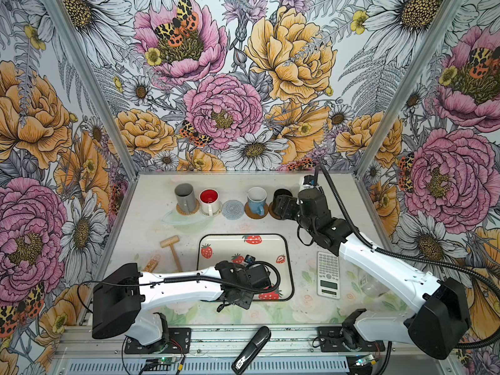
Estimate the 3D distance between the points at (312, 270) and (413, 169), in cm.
54.9
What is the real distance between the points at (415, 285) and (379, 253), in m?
0.082
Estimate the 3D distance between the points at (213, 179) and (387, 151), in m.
0.826
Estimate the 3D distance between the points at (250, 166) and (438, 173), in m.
0.774
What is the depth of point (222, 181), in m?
1.237
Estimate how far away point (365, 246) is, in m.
0.522
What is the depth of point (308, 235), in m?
1.006
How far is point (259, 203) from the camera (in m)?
0.998
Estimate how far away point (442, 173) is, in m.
0.782
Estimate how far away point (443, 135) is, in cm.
78.1
